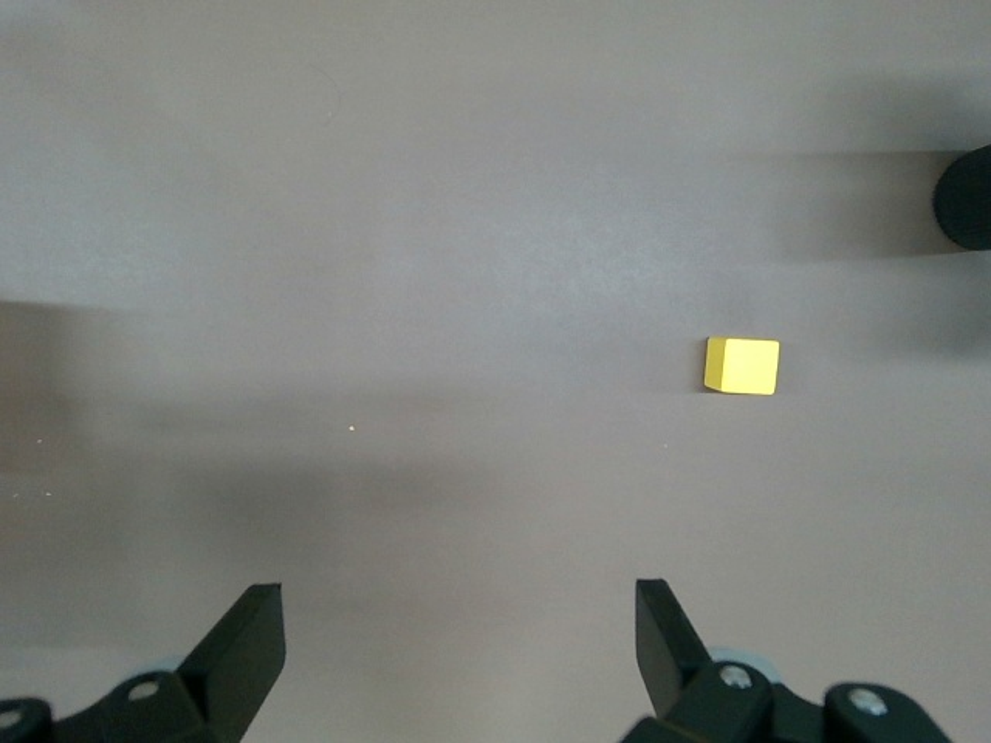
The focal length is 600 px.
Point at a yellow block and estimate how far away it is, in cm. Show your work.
Location: (740, 364)
Edge pixels: (707, 364), (776, 367)
Size in the image = √((776 − 707)² + (367 − 364)²) = 69 px
True size ≈ 6.1 cm
Distance = focal length × true size ÷ size in the image = 600 × 6.1 ÷ 69 = 53.0 cm
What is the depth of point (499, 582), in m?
0.61
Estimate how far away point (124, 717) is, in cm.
9.7
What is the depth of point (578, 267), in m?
0.58
